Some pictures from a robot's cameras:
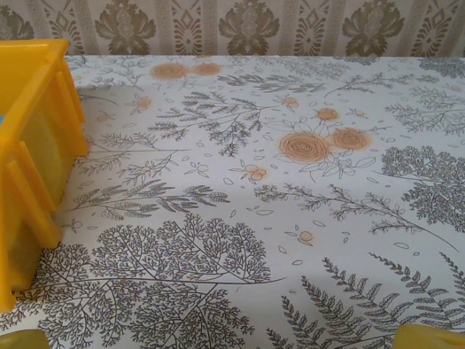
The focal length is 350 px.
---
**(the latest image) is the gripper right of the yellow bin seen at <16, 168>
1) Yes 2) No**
1)

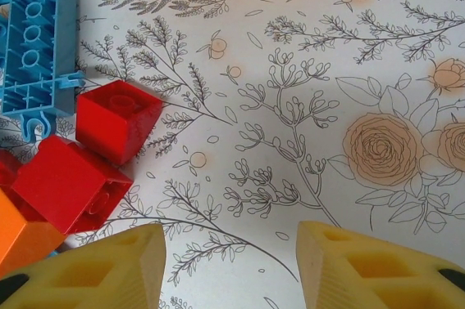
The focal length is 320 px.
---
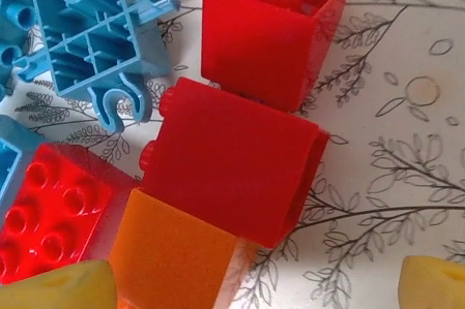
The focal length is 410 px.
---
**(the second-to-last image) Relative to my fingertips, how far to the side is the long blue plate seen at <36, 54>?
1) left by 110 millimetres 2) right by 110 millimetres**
1)

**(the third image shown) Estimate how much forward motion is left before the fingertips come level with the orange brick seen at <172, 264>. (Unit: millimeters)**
7 millimetres

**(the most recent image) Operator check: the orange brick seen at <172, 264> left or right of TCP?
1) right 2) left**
2)

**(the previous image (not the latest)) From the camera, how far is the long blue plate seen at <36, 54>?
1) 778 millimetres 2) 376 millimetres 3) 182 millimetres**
3)

